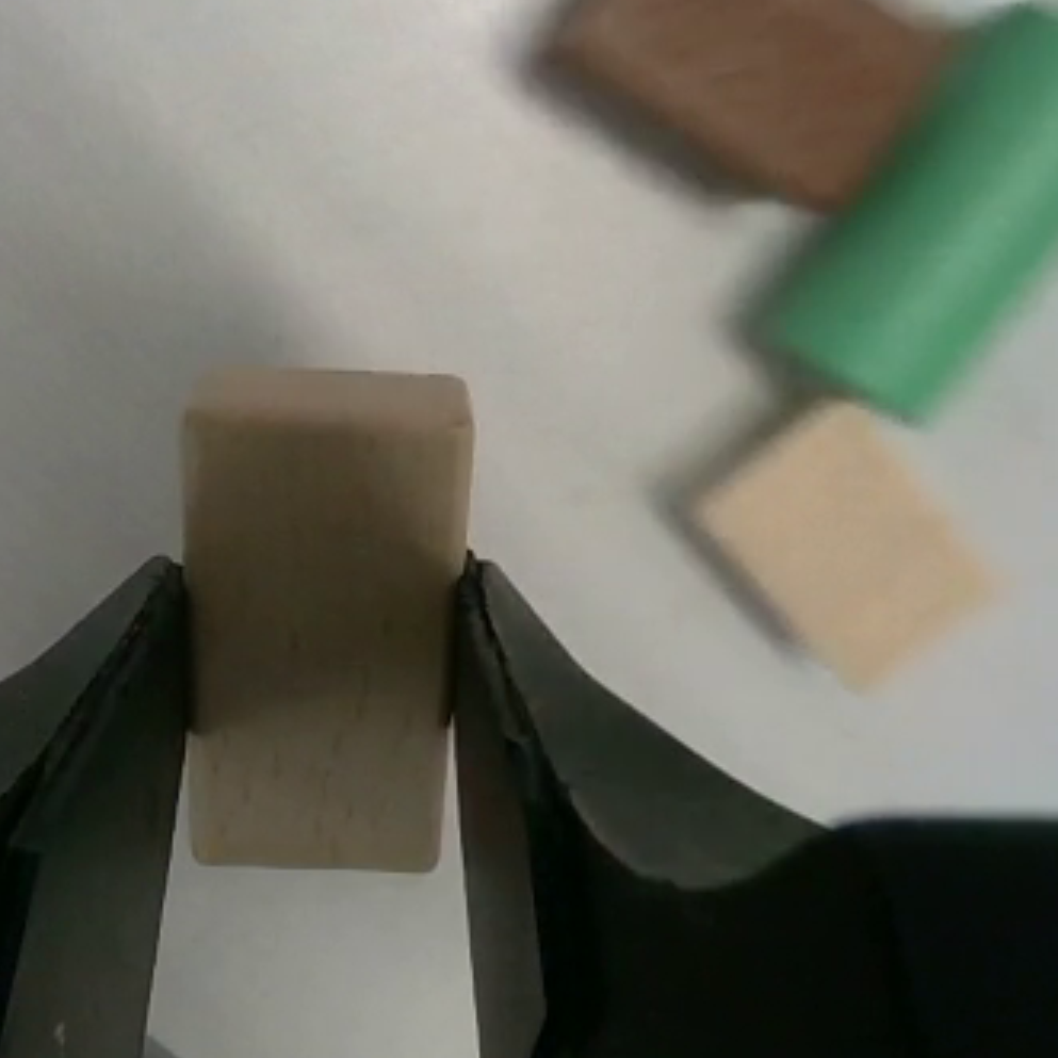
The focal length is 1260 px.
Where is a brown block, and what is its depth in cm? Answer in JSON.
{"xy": [324, 474], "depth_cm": 13.2}
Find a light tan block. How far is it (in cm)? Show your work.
Location: (829, 522)
Endpoints: (771, 604), (921, 490)
Size in the image = √((921 − 771)² + (604 − 490)²) = 188 px
Actual size ≈ 3.0 cm
Distance = focal length × actual size / size in the image = 1260 × 3.0 / 188 = 20.1 cm
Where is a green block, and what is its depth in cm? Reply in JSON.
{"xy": [1056, 100], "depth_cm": 17.7}
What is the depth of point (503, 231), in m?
0.204
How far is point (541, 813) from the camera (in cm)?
7.8
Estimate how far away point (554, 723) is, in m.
0.094
